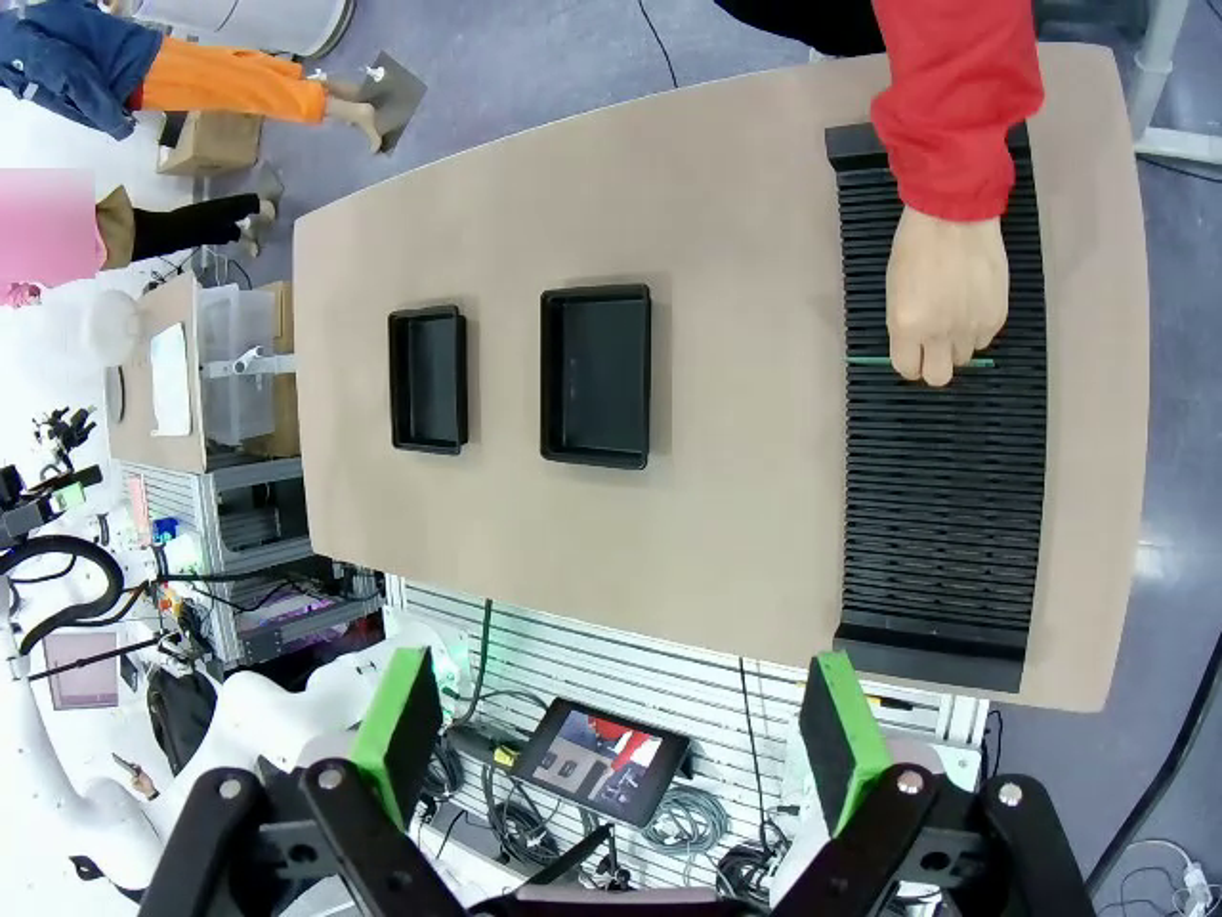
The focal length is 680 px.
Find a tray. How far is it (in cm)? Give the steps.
Pixel: (596, 325)
Endpoints: (595, 287), (595, 465)
Size in the image = 465 - 287 = 178 px
Actual size ≈ 19.1 cm
Depth = focal length · actual size / size in the image = 680 · 19.1 / 178 = 73.0 cm
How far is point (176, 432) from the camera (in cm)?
180.9
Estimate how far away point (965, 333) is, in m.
0.447
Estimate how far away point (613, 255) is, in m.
0.712
